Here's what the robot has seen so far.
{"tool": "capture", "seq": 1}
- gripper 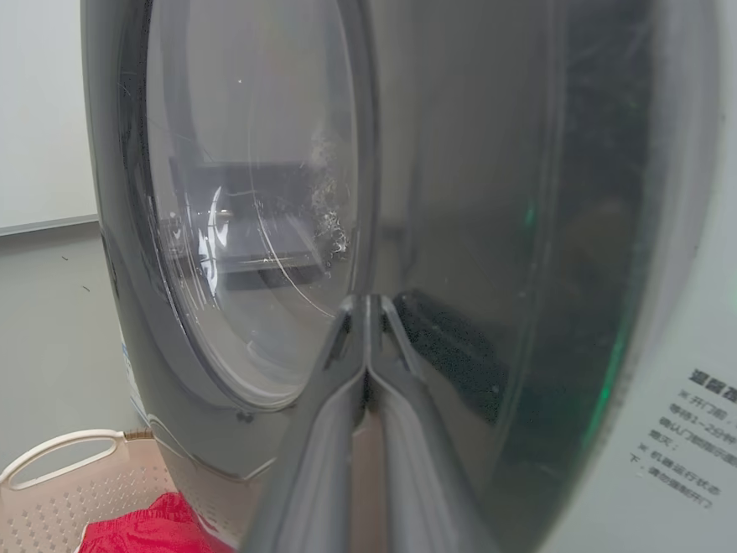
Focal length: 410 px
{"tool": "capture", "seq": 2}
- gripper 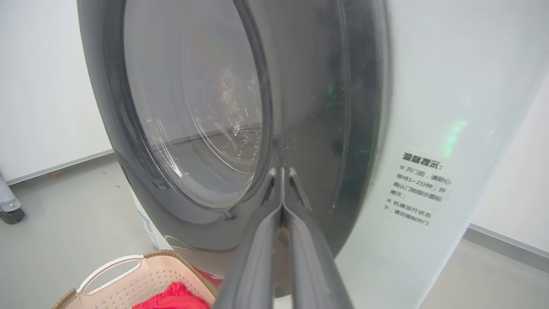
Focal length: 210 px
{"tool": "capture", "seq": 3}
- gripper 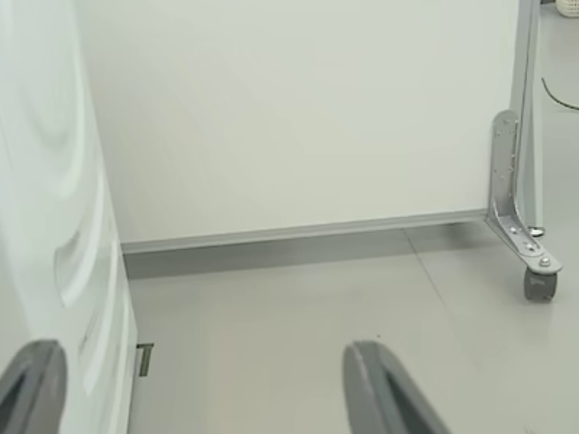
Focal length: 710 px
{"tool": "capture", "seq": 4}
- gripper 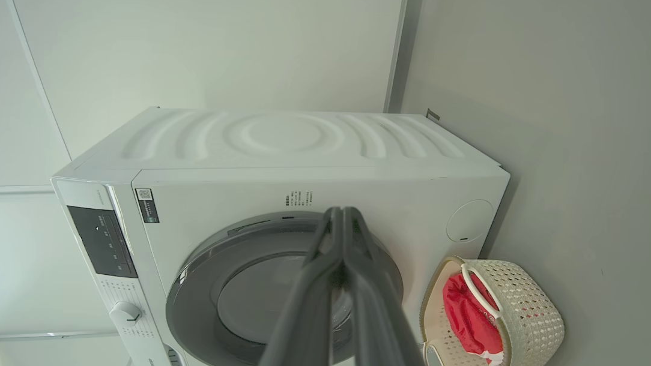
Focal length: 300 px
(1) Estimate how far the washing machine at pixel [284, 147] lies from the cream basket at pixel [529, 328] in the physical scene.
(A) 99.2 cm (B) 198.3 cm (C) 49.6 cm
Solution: C
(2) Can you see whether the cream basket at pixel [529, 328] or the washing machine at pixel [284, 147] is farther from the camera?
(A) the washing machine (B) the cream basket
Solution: A
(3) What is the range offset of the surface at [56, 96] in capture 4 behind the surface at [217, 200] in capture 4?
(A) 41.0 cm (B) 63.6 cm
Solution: A
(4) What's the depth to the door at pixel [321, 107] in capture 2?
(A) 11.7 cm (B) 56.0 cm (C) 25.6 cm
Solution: A
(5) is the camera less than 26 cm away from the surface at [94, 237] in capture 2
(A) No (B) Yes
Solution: A
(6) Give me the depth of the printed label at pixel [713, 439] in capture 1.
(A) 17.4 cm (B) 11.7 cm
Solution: B
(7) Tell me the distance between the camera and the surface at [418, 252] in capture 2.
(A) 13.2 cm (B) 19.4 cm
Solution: A
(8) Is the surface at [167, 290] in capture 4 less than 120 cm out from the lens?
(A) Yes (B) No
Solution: A
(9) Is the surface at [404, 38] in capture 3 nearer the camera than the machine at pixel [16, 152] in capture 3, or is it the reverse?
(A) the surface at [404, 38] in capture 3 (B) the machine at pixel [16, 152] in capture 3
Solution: B
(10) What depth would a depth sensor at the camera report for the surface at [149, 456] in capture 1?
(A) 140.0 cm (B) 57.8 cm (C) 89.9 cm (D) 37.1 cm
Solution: D
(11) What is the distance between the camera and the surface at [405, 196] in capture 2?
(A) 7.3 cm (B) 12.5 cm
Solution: B
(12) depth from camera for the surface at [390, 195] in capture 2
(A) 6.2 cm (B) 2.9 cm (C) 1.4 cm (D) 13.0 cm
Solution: D
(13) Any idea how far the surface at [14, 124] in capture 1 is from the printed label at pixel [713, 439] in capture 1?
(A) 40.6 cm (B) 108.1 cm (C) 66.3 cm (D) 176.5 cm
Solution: B
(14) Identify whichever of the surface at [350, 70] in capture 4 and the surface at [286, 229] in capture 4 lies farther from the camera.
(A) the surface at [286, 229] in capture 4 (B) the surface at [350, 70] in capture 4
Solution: B
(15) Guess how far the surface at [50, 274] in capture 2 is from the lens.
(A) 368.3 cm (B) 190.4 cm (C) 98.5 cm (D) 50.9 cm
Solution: D
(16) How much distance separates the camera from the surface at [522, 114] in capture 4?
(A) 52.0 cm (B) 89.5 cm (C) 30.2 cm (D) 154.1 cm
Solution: A
